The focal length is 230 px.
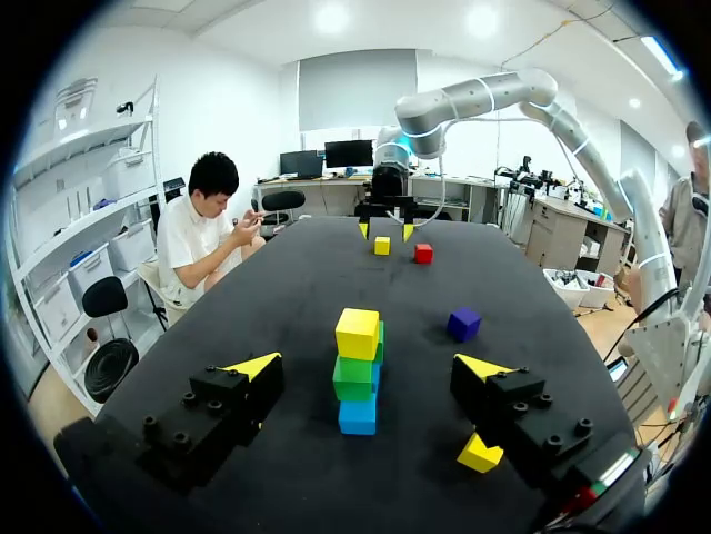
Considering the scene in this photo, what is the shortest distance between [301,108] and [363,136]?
106.0cm

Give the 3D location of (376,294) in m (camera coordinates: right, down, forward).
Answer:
(0.016, 0.036, 0.381)

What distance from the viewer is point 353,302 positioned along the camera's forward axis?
36.3cm

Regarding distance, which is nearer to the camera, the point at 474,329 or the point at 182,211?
the point at 474,329

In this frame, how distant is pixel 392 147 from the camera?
1.766 feet

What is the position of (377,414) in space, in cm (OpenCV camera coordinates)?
(1.0, 13.7, 19.6)

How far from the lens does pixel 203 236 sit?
882 mm

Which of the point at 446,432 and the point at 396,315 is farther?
the point at 396,315

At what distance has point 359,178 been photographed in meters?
2.42

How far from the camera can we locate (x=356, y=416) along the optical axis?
0.17 metres

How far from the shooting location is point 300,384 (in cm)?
22.7

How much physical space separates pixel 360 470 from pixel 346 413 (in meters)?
0.06

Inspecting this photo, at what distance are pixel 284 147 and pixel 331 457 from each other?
12.163ft

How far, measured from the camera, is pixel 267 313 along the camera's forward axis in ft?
1.10

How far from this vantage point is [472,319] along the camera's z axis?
0.27 m

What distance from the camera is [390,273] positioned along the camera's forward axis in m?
0.44

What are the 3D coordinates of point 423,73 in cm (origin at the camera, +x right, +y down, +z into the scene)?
(78.1, -269.5, 226.5)

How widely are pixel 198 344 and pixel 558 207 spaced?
2227mm

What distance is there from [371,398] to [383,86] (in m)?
3.48

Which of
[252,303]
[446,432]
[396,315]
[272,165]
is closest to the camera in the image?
[446,432]

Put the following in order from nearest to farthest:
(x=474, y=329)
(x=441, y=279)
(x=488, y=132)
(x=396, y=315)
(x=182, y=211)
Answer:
(x=474, y=329) < (x=396, y=315) < (x=441, y=279) < (x=182, y=211) < (x=488, y=132)

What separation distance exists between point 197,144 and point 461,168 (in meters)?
3.01

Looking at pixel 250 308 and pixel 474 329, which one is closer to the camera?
pixel 474 329
